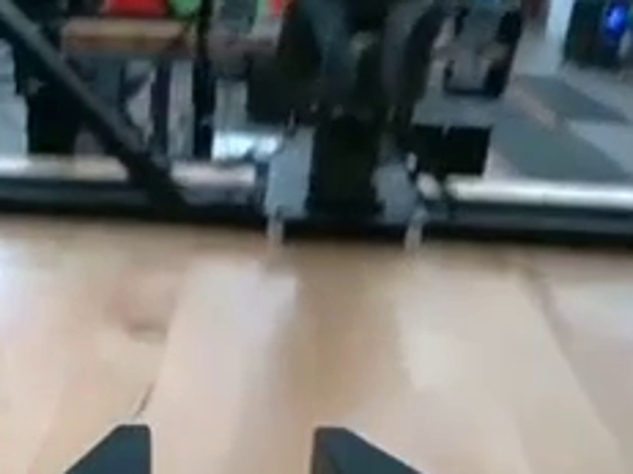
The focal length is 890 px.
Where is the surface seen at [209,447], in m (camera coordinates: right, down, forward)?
(-0.053, 0.104, 0.430)

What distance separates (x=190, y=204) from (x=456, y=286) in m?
0.221

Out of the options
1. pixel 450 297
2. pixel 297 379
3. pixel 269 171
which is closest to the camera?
pixel 297 379

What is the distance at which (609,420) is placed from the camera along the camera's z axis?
496 mm

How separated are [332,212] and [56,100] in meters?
0.241

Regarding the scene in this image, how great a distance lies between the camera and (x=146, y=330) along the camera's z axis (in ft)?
1.797

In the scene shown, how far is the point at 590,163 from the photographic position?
3.823 m

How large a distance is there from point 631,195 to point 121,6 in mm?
1434

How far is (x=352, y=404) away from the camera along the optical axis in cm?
48.4

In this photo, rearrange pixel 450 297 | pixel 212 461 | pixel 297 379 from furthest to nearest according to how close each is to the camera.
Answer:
pixel 450 297 → pixel 297 379 → pixel 212 461

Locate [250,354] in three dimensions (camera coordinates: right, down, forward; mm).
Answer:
(-40, 71, 529)

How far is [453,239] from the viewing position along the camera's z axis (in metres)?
0.752

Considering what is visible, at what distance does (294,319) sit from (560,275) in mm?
225

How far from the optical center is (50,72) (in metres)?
0.701

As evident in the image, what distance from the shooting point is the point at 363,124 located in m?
0.727

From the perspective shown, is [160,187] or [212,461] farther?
[160,187]

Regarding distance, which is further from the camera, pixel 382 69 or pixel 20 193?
pixel 20 193

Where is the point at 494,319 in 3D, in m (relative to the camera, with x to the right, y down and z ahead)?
(0.113, 0.055, 0.610)

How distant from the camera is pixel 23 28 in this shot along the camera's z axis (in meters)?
0.700

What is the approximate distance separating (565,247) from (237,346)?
0.332m

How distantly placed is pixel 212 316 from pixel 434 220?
0.243 metres

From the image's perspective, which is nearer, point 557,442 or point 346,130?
point 557,442

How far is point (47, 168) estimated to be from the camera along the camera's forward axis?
780 mm
